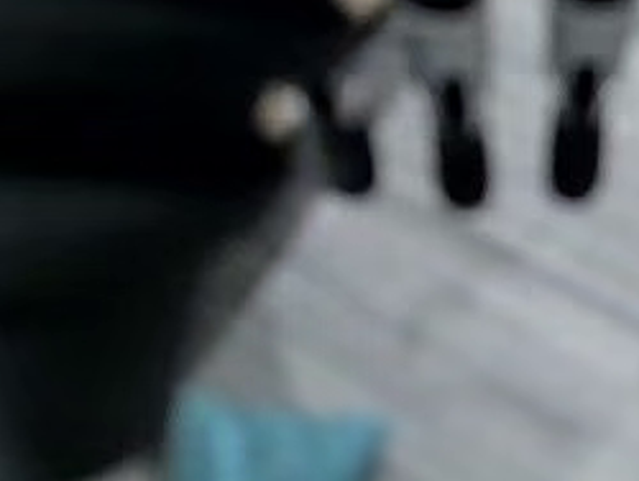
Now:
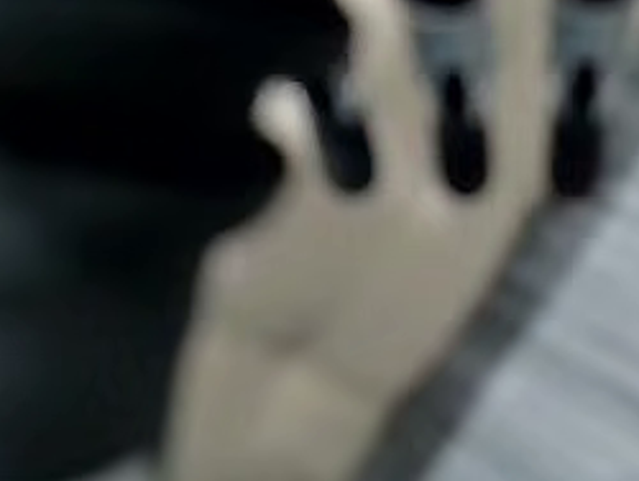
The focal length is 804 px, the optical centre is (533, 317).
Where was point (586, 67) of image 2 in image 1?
on the gripper
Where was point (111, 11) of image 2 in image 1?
on the gripper
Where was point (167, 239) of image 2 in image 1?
on the gripper
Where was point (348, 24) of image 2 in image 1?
on the gripper
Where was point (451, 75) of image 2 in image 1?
on the gripper
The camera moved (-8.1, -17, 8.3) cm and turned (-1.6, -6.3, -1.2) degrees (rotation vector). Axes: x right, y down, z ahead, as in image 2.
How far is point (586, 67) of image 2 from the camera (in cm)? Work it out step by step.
In image 1: it moves with the camera, so can't triangulate
Estimated depth ≈ 14.5 cm
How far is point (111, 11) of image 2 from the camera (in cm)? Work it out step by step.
In image 1: it moves with the camera, so can't triangulate
Estimated depth ≈ 6.0 cm
